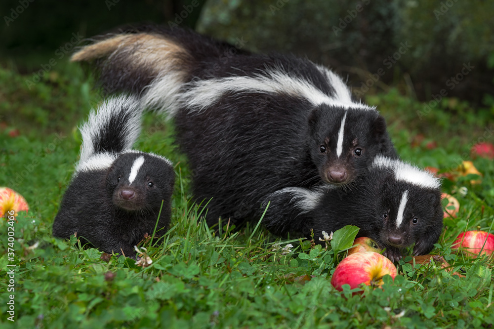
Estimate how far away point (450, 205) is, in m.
4.695
